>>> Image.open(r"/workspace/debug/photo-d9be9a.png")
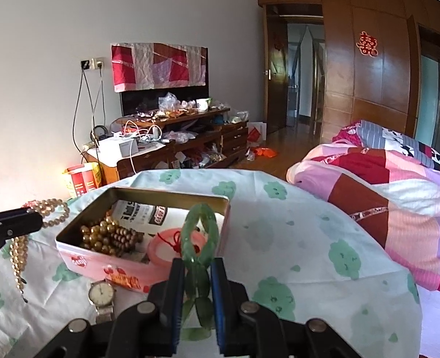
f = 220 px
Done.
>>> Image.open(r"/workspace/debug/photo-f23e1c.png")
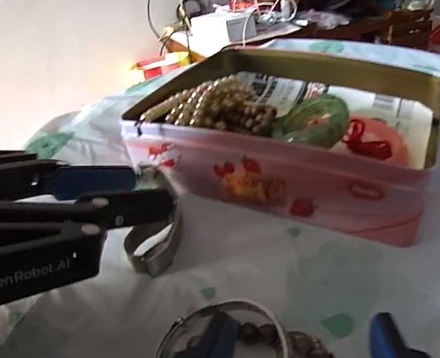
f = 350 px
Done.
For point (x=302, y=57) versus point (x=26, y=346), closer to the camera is point (x=26, y=346).
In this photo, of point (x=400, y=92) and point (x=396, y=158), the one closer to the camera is point (x=396, y=158).
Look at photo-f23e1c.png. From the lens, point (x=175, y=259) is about 18 centimeters away.
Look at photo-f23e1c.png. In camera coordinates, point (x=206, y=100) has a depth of 24 centimeters.
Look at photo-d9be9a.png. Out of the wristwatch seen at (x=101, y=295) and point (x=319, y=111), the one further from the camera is point (x=319, y=111).
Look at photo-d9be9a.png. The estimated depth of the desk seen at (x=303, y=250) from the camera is 27 centimeters.
